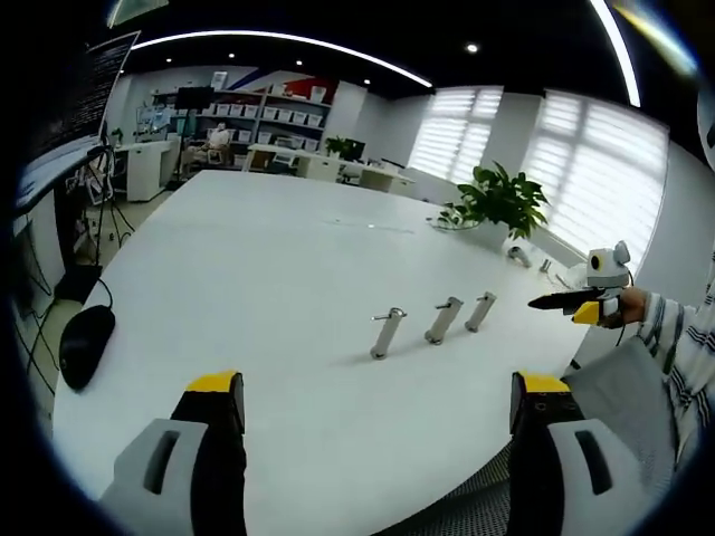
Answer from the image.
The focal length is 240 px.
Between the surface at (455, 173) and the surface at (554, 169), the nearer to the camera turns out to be the surface at (554, 169).
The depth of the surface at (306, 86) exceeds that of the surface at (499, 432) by 3.60 m.
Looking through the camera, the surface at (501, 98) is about 2.28 m away.
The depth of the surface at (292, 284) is 0.32 m.
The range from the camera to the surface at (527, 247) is 1.40 m.
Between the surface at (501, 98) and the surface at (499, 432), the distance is 3.73 m.
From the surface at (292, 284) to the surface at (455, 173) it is 3.59 m.
